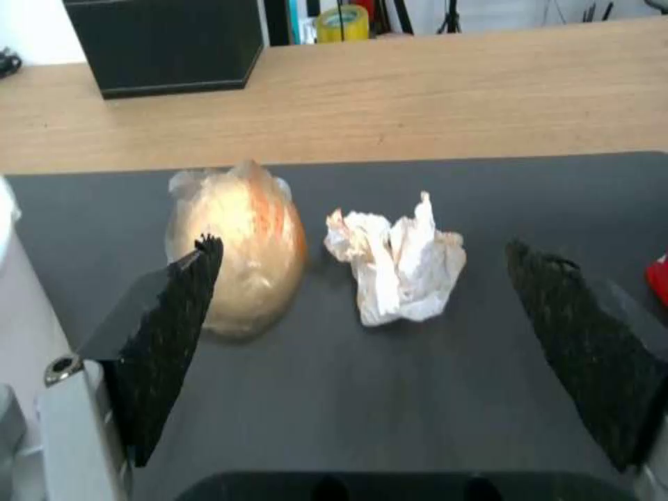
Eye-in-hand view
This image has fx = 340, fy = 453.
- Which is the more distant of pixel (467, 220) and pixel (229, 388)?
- pixel (467, 220)
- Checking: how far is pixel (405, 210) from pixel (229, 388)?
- approx. 16.8 cm
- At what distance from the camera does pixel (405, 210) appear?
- approx. 28.0 cm
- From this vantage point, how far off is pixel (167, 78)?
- approx. 44.8 cm
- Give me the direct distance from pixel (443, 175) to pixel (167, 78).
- approx. 37.1 cm
